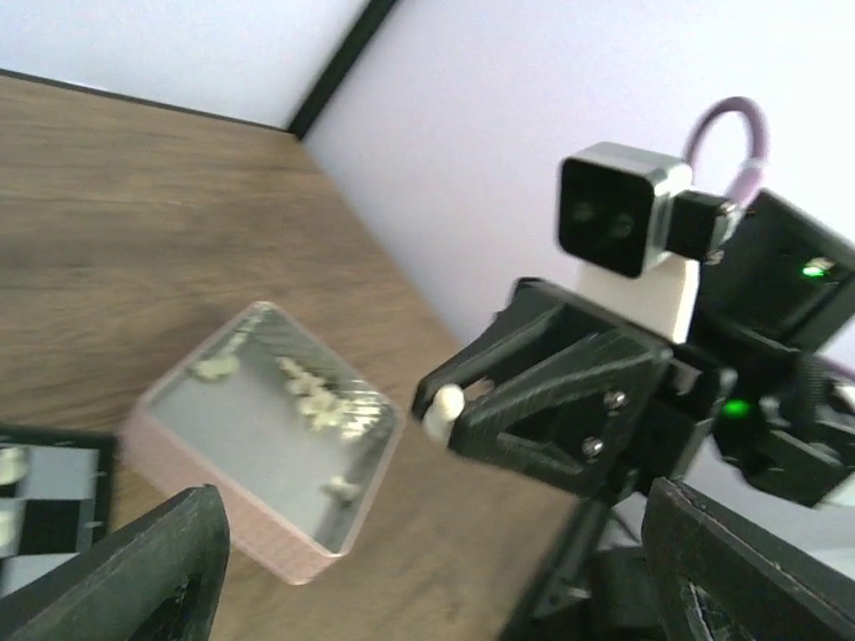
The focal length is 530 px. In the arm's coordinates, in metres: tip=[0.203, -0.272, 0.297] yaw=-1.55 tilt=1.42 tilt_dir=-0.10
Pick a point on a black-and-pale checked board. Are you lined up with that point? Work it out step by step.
Black-and-pale checked board: pixel (55, 473)
Going straight down, the gripper lands: below the picture
Gap right in the picture: about -0.069 m
Gap up in the picture: about 0.137 m
Picture right, in the arm's axes = (cos(yaw), sin(yaw)) = (cos(-1.55), sin(-1.55)) = (0.021, -1.000)
Picture up, in the arm's axes = (-sin(yaw), cos(yaw)) = (1.000, 0.021)
Move = gap right * picture right + gap up * picture up = -0.069 * (0.021, -1.000) + 0.137 * (1.000, 0.021) = (0.136, 0.072) m
Goal = tip + move = (0.203, -0.272) + (0.136, 0.072) = (0.339, -0.200) m
Length of the move = sqrt(0.136^2 + 0.072^2) = 0.154 m
Lined up (within 0.02 m)? 0.154 >= 0.02, so no
